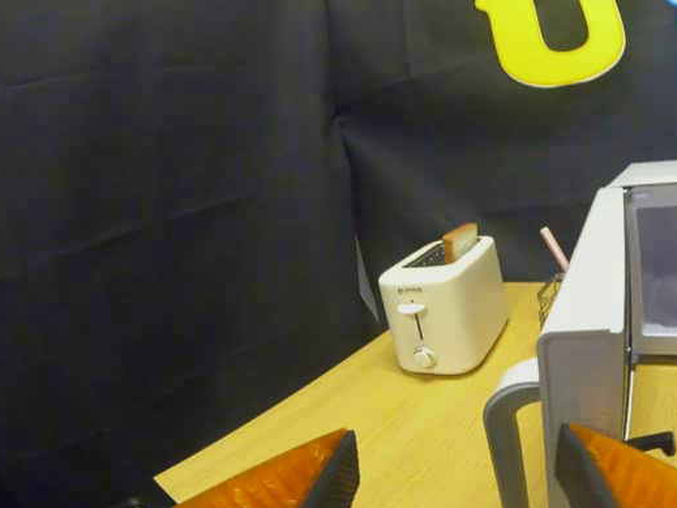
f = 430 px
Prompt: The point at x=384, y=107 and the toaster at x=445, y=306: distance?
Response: 67.8 cm

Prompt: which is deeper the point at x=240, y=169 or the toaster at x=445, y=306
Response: The point at x=240, y=169

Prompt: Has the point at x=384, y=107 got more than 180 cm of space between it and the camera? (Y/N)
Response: N

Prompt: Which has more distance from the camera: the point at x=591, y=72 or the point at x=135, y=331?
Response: The point at x=135, y=331

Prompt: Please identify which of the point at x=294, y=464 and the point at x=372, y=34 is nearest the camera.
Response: The point at x=294, y=464

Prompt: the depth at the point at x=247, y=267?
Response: 92.7 cm

